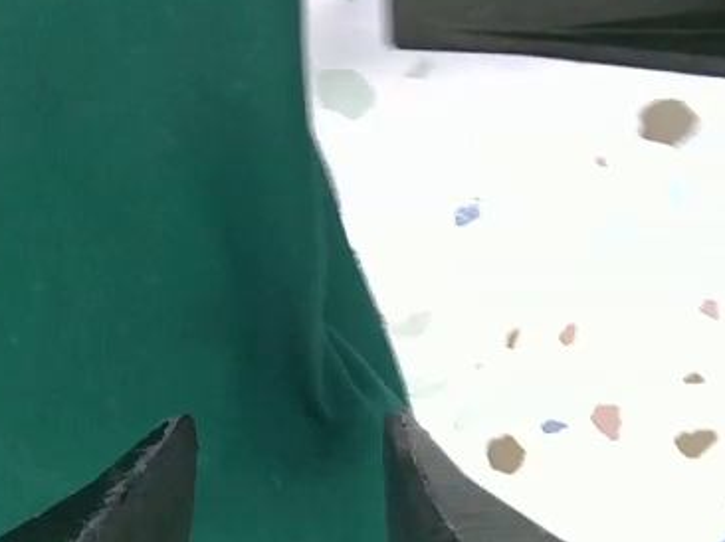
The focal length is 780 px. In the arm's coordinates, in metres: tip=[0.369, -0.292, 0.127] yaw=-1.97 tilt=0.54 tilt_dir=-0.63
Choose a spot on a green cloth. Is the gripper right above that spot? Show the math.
Green cloth: pixel (14, 216)
Spot straight below the gripper: (266, 307)
Offset right in the picture ≈ -0.065 m
Offset up in the picture ≈ 0.025 m
Picture right, in the arm's axes = (cos(yaw), sin(yaw)) = (cos(-1.97), sin(-1.97)) = (-0.389, -0.921)
Picture up, in the arm's axes = (-sin(yaw), cos(yaw)) = (0.921, -0.389)
Move = offset right × picture right + offset up × picture up = -0.065 × (-0.389, -0.921) + 0.025 × (0.921, -0.389) = (0.048, 0.050) m
Target = tip + move = (0.369, -0.292) + (0.048, 0.050) = (0.417, -0.242) m
Distance to move = √(0.048² + 0.050²) = 0.069 m
Lined up (within 0.02 m)? 0.069 ≥ 0.02, so no
